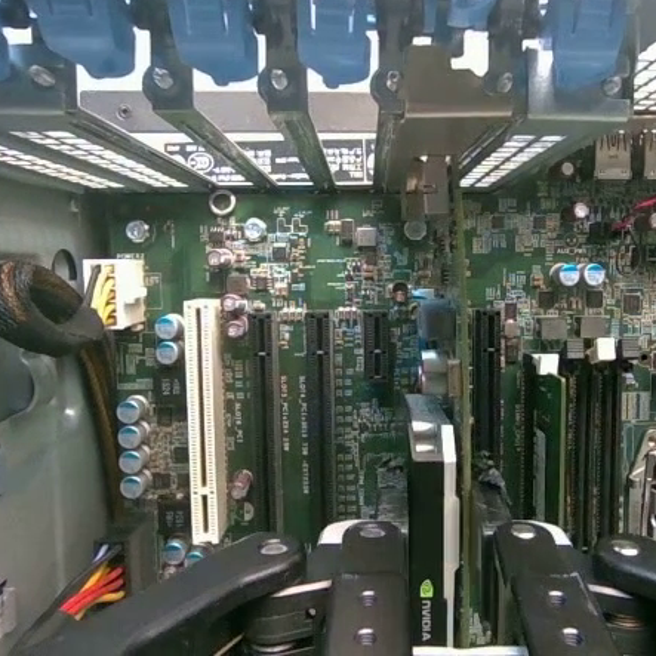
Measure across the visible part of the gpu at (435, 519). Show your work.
Physical size ≈ 1.0 cm
Edge pixels: (409, 520), (457, 519)
Size in the image = sqrt((457 - 409)^2 + (520 - 519)^2) = 48 px
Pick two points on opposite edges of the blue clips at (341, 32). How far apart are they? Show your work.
Physical size ≈ 1.1 cm
Edge pixels: (298, 32), (366, 32)
Size in the image = 366 - 298 = 68 px
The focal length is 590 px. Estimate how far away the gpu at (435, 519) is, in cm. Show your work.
Depth = focal length * physical size / size in the image = 590 * 1.0 / 48 = 12.3 cm
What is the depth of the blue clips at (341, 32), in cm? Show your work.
Depth = focal length * physical size / size in the image = 590 * 1.1 / 68 = 9.5 cm
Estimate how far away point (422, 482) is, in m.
0.126
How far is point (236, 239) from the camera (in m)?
0.212
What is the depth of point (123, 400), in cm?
21.1
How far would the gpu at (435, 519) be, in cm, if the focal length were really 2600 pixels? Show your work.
Depth = focal length * physical size / size in the image = 2600 * 1.0 / 48 = 54.2 cm
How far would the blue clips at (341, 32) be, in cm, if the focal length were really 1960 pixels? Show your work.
Depth = focal length * physical size / size in the image = 1960 * 1.1 / 68 = 31.7 cm
